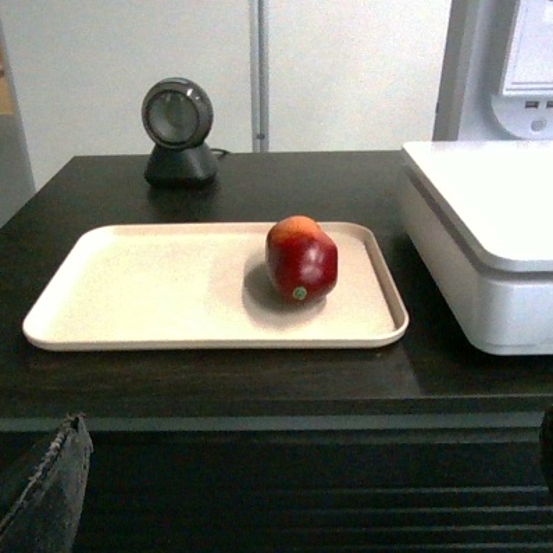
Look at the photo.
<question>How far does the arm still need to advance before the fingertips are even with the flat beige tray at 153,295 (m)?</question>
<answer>0.356 meters</answer>
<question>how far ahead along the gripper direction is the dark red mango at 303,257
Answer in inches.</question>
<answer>12.9 inches</answer>
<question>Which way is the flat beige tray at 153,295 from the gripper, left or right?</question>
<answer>left</answer>
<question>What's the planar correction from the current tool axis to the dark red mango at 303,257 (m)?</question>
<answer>0.030 meters right and 0.123 meters down</answer>
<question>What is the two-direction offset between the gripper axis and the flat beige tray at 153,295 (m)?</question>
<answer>0.099 meters left and 0.173 meters down</answer>
